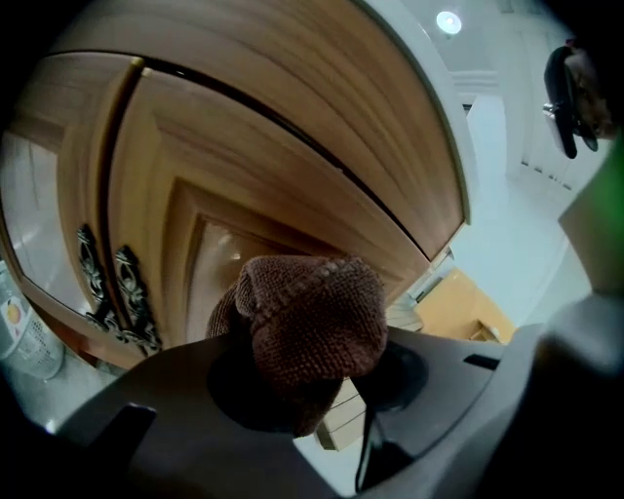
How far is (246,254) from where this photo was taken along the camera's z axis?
83mm

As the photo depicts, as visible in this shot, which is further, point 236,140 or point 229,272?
point 229,272

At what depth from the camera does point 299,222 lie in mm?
70

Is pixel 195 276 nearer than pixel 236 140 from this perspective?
No

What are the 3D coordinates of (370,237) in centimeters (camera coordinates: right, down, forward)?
(3.8, -0.7, 9.2)

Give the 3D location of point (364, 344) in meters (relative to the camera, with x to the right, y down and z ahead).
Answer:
(0.030, 0.058, 0.076)

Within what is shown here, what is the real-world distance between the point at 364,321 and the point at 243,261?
83mm

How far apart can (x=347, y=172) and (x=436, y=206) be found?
9.1 cm

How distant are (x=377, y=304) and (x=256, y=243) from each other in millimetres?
81

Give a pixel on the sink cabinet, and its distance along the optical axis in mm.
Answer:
[293, 128], 45 mm

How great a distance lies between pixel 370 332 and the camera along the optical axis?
0.079 m

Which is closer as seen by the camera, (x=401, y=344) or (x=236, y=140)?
(x=236, y=140)

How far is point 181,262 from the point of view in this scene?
0.203ft

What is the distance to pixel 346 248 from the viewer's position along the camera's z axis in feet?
0.297

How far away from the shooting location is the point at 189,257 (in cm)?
6.3

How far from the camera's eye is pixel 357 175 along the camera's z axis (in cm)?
6.4

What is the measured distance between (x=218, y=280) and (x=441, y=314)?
216.0 centimetres

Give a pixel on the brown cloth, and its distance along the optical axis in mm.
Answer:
[314, 311], 82 mm

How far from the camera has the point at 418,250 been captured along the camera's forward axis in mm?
125
